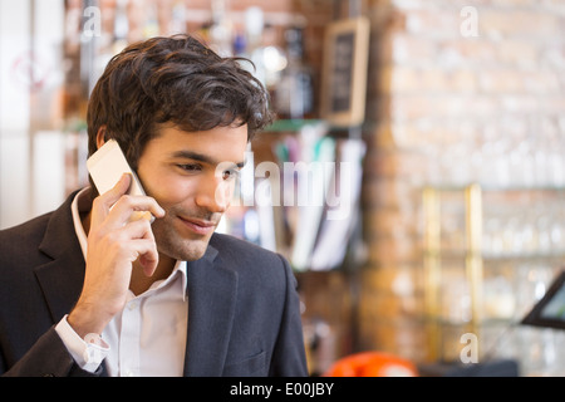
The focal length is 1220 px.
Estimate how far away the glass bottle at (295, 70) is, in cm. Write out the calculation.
Edge pixels: (294, 27), (294, 118)
Physical span ≈ 20.1 cm
Span in the image = 118 - 27 = 91 px
Depth = focal length * physical span / span in the image = 1220 * 20.1 / 91 = 269.5 cm
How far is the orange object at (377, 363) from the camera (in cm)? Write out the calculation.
Edge pixels: (324, 373), (418, 373)
Physical span ≈ 14.0 cm
Span in the image = 418 - 324 = 94 px
Depth = focal length * physical span / span in the image = 1220 * 14.0 / 94 = 181.7 cm
